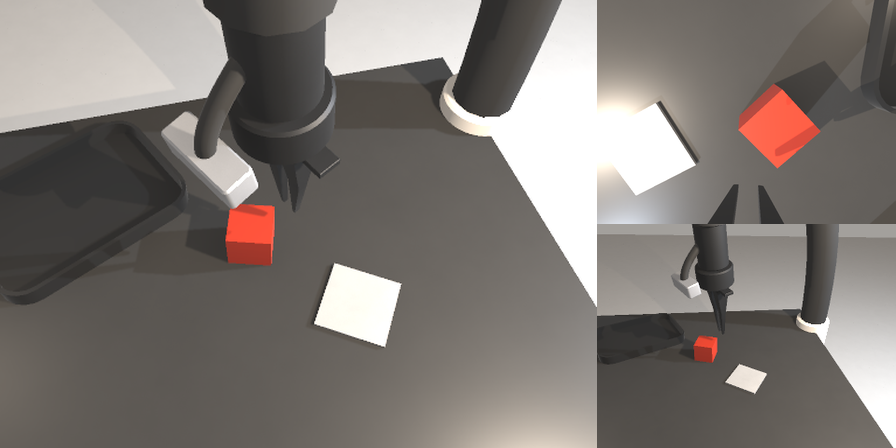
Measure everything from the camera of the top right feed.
How much distance separates the camera from the cube at 776,126, in mm? A rough figure will do.
149 millimetres
How much distance separates the camera from the tile at 645,149, in mm? A rough figure will do.
191 millimetres
Which direction and how far sideways to align the fingertips with the cube at 776,126, in mm? A rough figure will do.
19 millimetres right
Could you tell me how far to the left or right the tile at 645,149 is from the fingers, in mm? A rough figure will do.
93 millimetres left
